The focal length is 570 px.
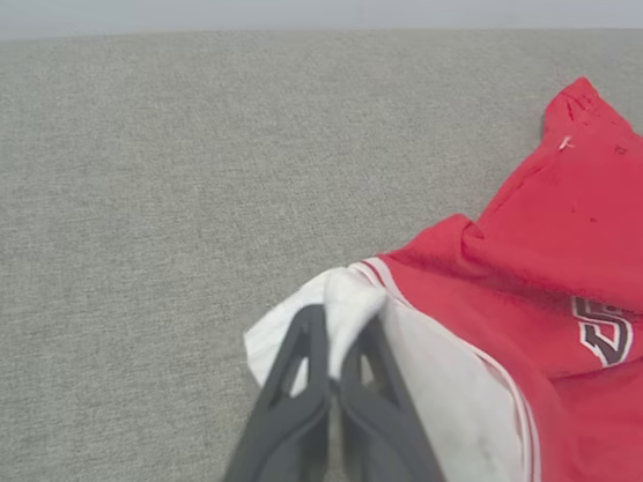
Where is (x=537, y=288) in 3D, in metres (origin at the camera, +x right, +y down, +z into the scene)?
(0.102, 0.022, 0.260)

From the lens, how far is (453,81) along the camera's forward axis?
415 millimetres

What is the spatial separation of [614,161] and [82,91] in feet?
1.089

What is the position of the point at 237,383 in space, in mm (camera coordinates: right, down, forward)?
(-34, 58, 227)

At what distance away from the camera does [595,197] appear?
0.321 metres

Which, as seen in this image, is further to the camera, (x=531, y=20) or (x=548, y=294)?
(x=531, y=20)

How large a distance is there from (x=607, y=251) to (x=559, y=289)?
5.3cm

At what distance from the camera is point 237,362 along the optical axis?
233 mm

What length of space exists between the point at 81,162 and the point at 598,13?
684 millimetres

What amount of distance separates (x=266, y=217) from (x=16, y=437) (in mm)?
146

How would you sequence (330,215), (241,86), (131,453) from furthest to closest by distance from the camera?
1. (241,86)
2. (330,215)
3. (131,453)

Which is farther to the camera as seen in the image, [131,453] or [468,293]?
[468,293]

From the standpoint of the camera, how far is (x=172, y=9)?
58.5cm

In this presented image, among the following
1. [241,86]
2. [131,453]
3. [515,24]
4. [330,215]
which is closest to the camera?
[131,453]

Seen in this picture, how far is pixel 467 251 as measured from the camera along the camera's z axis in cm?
25.2

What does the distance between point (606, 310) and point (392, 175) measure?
136 millimetres

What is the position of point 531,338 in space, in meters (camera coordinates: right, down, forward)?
(0.094, 0.043, 0.245)

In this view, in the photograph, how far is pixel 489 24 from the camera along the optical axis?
0.692m

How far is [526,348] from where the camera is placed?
239mm

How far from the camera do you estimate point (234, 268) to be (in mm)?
266

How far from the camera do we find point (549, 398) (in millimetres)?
223

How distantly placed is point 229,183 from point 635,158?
0.816 feet

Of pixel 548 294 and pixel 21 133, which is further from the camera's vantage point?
pixel 21 133
